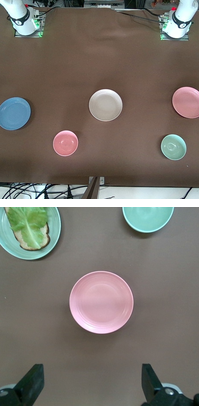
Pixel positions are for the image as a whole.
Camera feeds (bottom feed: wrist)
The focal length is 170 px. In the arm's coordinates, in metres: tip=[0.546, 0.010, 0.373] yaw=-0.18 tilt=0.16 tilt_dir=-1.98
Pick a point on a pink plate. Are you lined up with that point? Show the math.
Pink plate: at (101, 302)
Where the gripper would land: (104, 295)
Offset right in the picture ~ -0.009 m
Offset up in the picture ~ -0.020 m
Picture right, in the arm's axes = (cos(yaw), sin(yaw)) = (cos(-0.18), sin(-0.18)) = (0.984, -0.179)
Picture up, in the arm's axes = (-sin(yaw), cos(yaw)) = (0.179, 0.984)
Move = offset right * picture right + offset up * picture up = -0.009 * (0.984, -0.179) + (-0.020) * (0.179, 0.984) = (-0.012, -0.018) m
Target = tip + move = (0.546, 0.010) + (-0.012, -0.018) = (0.534, -0.008) m
Distance to move = sqrt((-0.012)**2 + (-0.018)**2) = 0.022 m
Lined up (within 0.02 m)? 0.022 >= 0.02, so no
